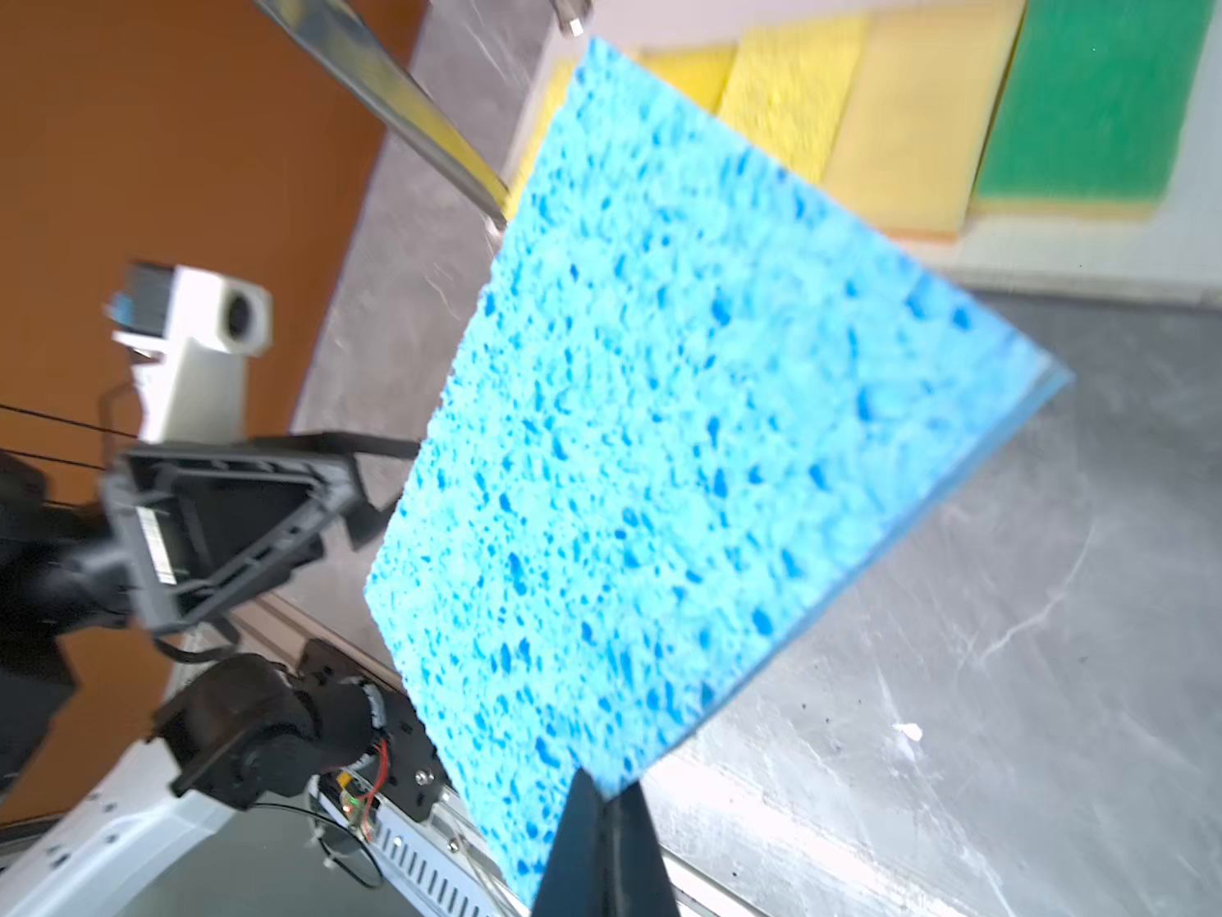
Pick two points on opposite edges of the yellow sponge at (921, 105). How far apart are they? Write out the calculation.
Real size ≈ 7.2 cm
Edge pixels: (854, 87), (989, 125)
Apparent size = √((989 - 854)² + (125 - 87)²) = 140 px
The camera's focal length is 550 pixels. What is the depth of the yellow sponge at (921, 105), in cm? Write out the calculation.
Distance from the camera = focal length × real size / apparent size = 550 × 7.2 / 140 = 28.3 cm
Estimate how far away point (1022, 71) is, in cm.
26.2
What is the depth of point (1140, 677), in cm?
26.7
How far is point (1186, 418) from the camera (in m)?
0.28
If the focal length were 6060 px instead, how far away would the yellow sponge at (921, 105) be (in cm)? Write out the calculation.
Distance from the camera = focal length × real size / apparent size = 6060 × 7.2 / 140 = 311.7 cm
